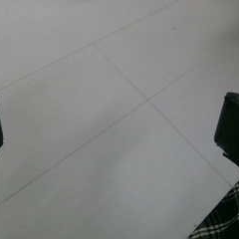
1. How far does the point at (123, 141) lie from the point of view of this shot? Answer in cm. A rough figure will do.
~20cm.
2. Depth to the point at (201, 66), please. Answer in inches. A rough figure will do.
~10in.
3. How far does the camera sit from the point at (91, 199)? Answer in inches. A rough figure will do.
~7in.
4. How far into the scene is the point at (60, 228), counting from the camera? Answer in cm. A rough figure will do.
~16cm.
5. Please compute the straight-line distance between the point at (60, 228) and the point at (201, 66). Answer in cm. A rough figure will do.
~23cm.
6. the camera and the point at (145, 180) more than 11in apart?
No.
